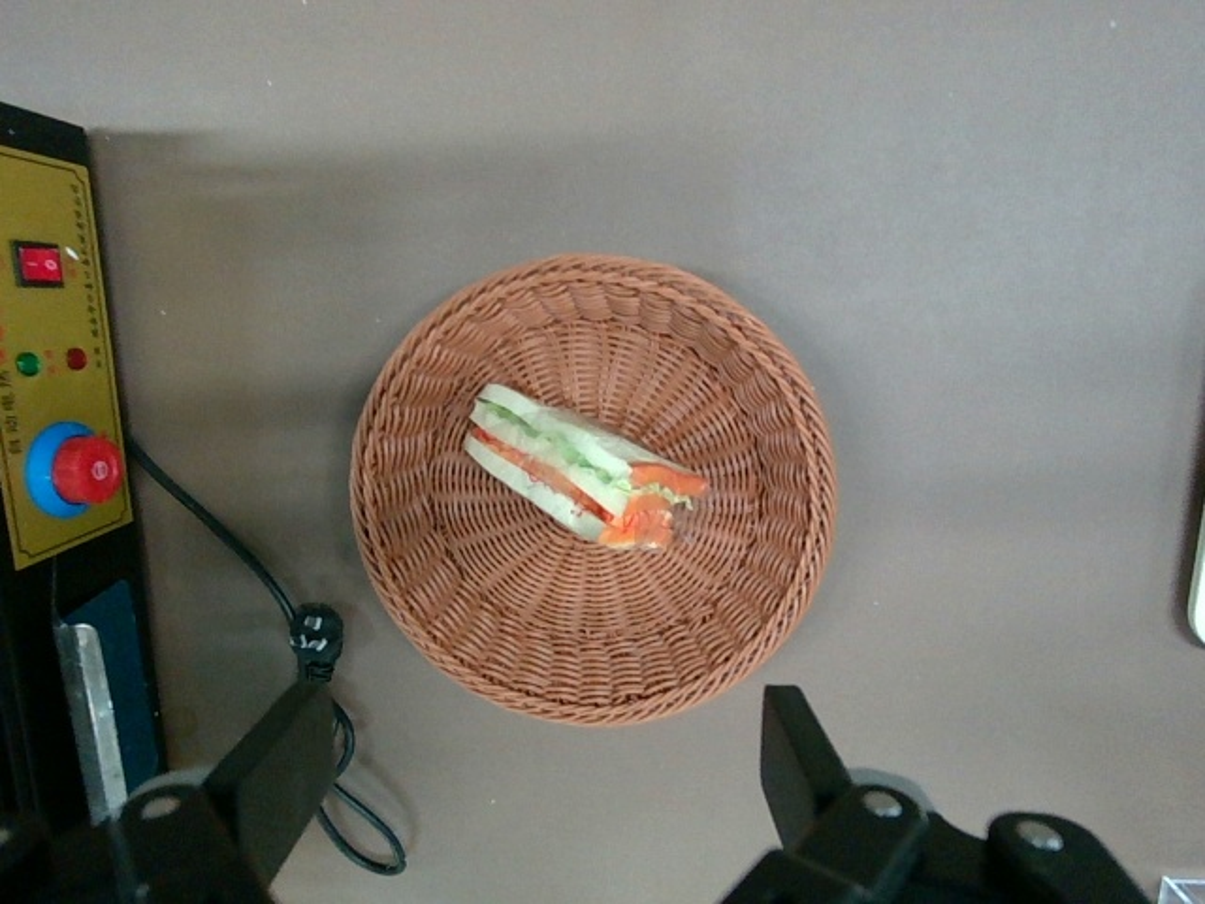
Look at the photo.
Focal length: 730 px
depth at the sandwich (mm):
383
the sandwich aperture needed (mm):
55
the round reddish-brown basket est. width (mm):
295
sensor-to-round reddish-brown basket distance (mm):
463
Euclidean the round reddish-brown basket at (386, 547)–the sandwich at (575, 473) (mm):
155
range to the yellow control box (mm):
427
